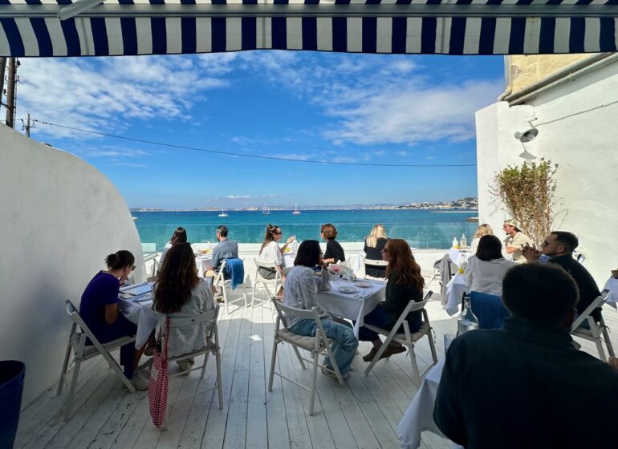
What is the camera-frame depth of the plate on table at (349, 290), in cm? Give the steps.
Opposite edges: (338, 289), (358, 290)
Physical size across the view ≈ 19.4 cm
Size in the image = √((358 − 338)² + (290 − 289)²) = 20 px
Focal length ≈ 310 px
Depth = focal length × physical size ÷ size in the image = 310 × 19.4 ÷ 20 = 300.7 cm
